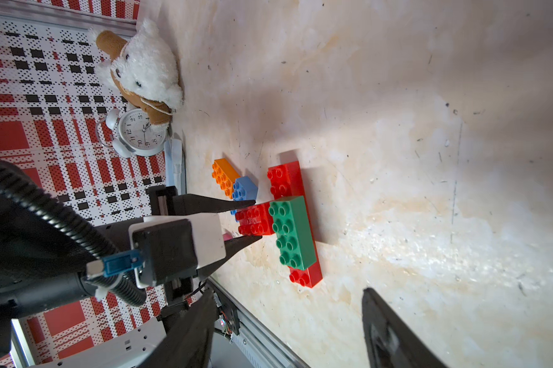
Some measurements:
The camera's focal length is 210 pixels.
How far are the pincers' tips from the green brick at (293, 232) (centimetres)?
approx. 11.2 cm
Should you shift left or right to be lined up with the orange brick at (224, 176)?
left
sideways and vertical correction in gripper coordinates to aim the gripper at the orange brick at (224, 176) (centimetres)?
left by 9.6 cm, down by 5.0 cm
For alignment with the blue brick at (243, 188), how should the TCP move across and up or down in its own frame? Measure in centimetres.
left by 5.9 cm, down by 4.9 cm
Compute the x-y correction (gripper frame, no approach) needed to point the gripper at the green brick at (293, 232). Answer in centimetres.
right by 0.9 cm, down by 4.2 cm
